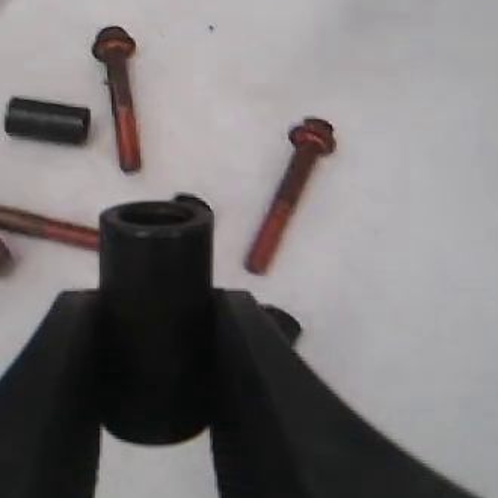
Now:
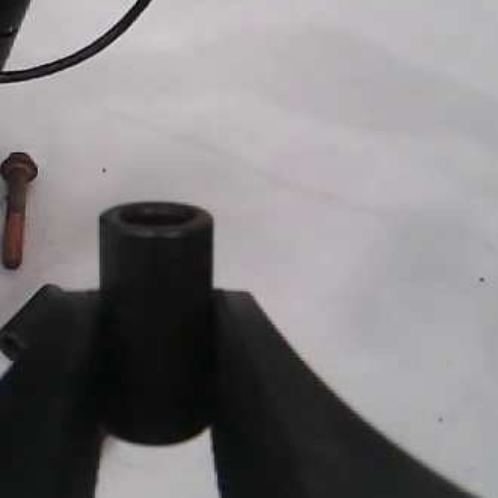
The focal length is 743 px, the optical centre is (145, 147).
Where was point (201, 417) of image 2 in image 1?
on the gripper
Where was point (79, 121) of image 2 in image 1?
out of view
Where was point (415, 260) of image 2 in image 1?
out of view
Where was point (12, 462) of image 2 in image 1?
on the gripper
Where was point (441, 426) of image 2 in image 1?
out of view
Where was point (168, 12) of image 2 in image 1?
out of view
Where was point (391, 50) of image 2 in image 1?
out of view
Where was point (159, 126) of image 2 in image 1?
out of view
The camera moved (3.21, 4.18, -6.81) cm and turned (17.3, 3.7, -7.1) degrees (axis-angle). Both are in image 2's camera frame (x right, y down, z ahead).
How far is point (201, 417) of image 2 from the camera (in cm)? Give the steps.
Same point in image 1: it moves with the camera, so can't triangulate
Estimated depth ≈ 11.0 cm
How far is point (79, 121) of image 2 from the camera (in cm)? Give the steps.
Same point in image 1: out of view, so can't triangulate
Estimated depth ≈ 46.4 cm
